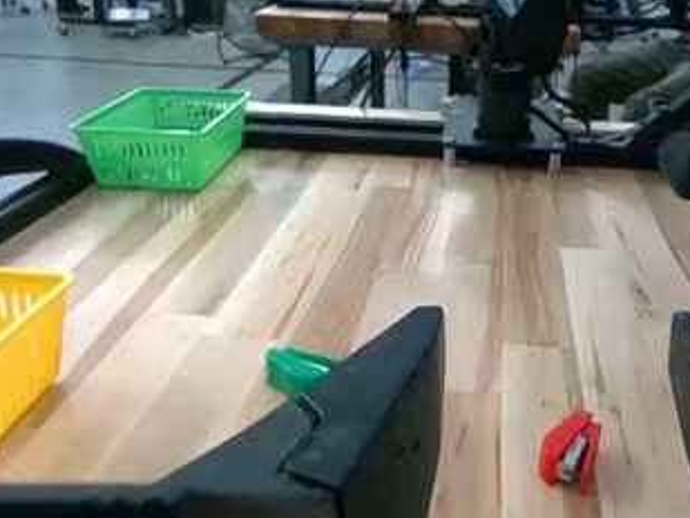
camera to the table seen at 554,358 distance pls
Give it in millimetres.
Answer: About 412 mm from the camera.
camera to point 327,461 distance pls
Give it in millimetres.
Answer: About 65 mm from the camera.
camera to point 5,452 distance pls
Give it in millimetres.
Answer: About 371 mm from the camera.
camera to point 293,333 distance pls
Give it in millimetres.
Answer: About 454 mm from the camera.
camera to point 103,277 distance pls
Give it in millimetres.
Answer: About 527 mm from the camera.
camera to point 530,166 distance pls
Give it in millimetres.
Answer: About 722 mm from the camera.
